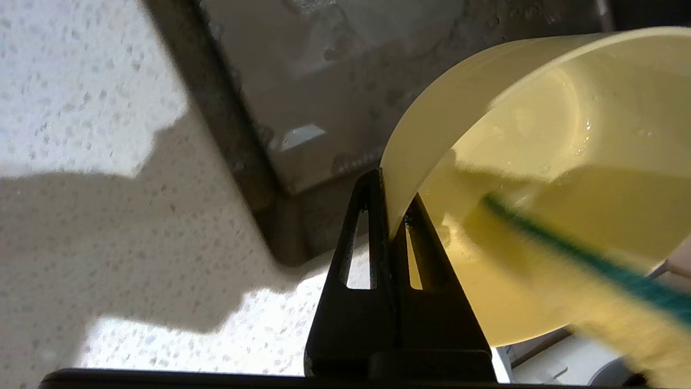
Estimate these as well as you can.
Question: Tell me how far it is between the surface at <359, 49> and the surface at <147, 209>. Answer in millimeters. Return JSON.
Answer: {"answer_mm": 313}

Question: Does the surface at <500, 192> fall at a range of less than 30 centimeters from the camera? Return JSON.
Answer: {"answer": true}

